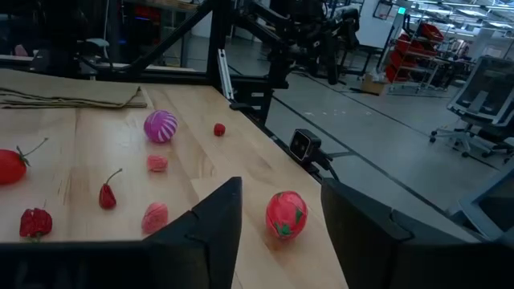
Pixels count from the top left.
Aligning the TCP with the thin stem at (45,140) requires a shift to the left.
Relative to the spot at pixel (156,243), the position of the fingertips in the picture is higher.
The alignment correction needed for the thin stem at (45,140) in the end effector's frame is 32.2 centimeters left and 6.3 centimeters down.
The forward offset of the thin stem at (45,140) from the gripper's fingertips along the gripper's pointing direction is 25.8 centimeters.
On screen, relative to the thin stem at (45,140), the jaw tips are lower.
